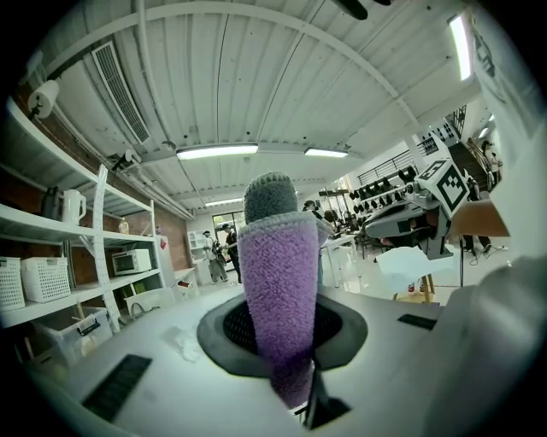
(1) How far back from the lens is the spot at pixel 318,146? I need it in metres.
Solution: Depth: 2.764 metres.
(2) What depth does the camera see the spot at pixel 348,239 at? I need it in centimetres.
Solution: Approximately 204.3 centimetres.
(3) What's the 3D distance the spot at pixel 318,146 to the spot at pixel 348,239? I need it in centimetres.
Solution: Approximately 222.1 centimetres.
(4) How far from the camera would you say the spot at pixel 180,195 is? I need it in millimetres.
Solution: 3294 millimetres or so.
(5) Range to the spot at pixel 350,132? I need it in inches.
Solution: Looks like 92.8 inches.
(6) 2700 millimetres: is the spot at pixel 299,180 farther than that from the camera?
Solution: Yes.
